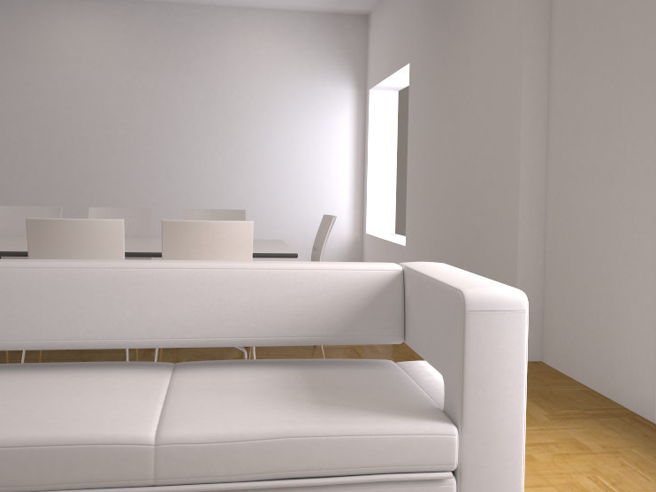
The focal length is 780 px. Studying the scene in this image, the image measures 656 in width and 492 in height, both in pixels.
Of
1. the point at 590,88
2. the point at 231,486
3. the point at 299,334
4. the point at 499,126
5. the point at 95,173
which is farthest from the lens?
the point at 95,173

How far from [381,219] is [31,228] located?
6901mm

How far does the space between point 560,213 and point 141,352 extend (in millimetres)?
2864

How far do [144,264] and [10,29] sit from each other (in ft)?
28.5

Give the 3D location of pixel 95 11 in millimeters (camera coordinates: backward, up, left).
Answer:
(-10126, 3011, 2981)

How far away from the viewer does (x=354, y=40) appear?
34.7 feet

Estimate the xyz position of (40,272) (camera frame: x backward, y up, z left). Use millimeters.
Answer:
(-2481, -78, 883)

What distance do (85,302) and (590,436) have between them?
2.34 meters

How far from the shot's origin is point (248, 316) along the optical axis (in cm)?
254

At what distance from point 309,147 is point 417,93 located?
307cm

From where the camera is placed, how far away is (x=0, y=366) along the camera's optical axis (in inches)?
100

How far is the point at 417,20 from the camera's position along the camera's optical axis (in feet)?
25.6

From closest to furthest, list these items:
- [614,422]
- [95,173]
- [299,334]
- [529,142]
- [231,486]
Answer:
[231,486], [299,334], [614,422], [529,142], [95,173]

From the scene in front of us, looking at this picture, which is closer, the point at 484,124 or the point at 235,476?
the point at 235,476

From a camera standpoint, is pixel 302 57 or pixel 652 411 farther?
pixel 302 57

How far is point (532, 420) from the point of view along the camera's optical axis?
382 centimetres

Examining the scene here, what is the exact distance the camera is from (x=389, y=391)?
2301 mm

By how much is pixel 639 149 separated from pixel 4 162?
8.44 meters

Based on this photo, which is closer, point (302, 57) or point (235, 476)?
point (235, 476)

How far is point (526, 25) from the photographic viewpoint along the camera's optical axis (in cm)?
498

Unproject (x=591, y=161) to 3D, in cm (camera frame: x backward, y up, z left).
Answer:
(-442, 48, -152)

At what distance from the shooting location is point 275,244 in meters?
5.32

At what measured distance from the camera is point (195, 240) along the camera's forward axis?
416 centimetres
